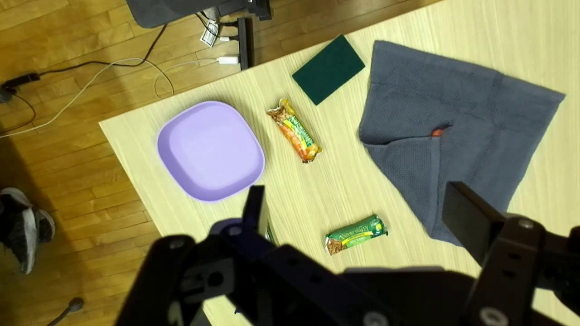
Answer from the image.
i need the depth for the dark green sponge @ (329,69)
(A) 57 centimeters
(B) 101 centimeters
(C) 178 centimeters
(D) 32 centimeters

A

How far is it from the orange-yellow bar @ (295,131) over to the purple tray @ (211,146)?
(A) 17 centimeters
(B) 9 centimeters

A

Please report the distance between the lens and the green wrapped bar @ (356,234).
(A) 68 centimeters
(B) 33 centimeters

A

From the grey towel @ (494,117), how far is the green wrapped bar @ (356,234)?
(A) 63 centimeters
(B) 18 centimeters
(C) 34 centimeters

C

Judging by the image, how wide do you think the dark green sponge @ (329,69) is?
(A) 7 centimeters
(B) 14 centimeters
(C) 2 centimeters
(D) 3 centimeters

A

How long is the dark green sponge @ (329,69), measured along its longest visible side?
(A) 11 centimeters
(B) 34 centimeters
(C) 19 centimeters
(D) 6 centimeters

A

Tell me the width of the purple tray @ (211,146) in the real world.
(A) 36 centimeters
(B) 9 centimeters
(C) 18 centimeters

C

